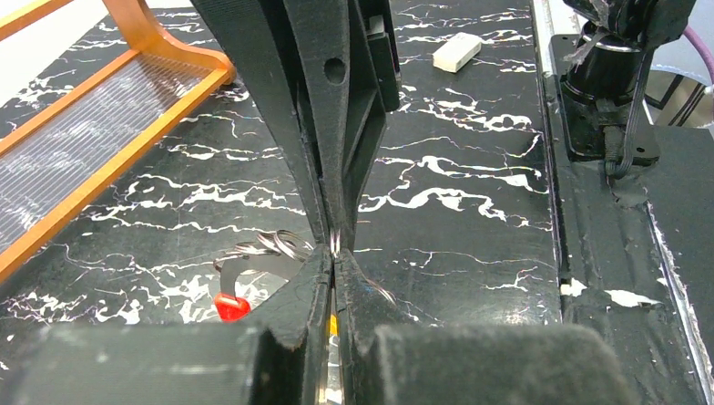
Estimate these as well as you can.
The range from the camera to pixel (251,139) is 0.42 m.
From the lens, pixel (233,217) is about 0.36 m away.
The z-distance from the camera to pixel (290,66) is 0.14 m.
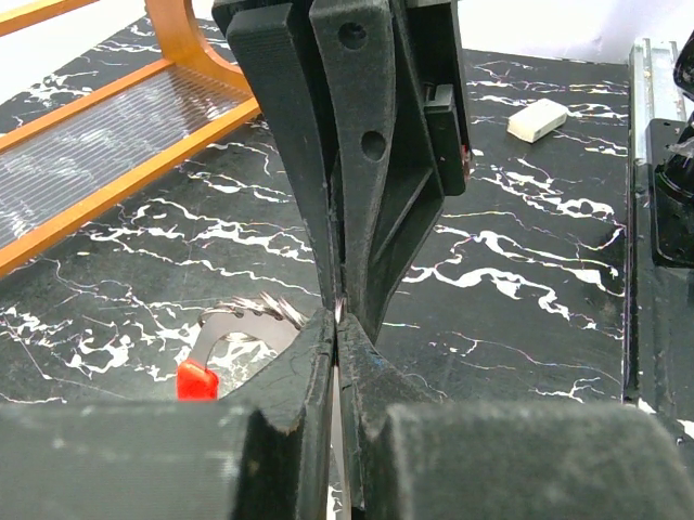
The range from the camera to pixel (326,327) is 0.13 m.
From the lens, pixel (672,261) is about 0.35 m away.
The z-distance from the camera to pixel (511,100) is 0.52 m.
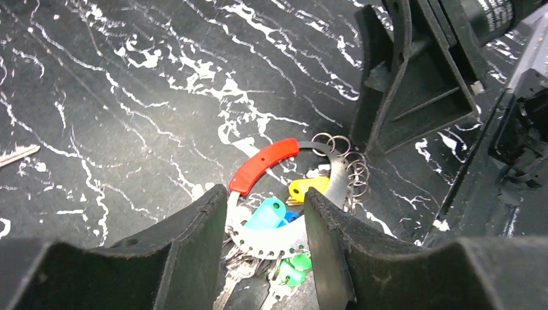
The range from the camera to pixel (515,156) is 0.33 m.
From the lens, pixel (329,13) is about 0.37 m away.
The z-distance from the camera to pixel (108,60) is 0.27 m.
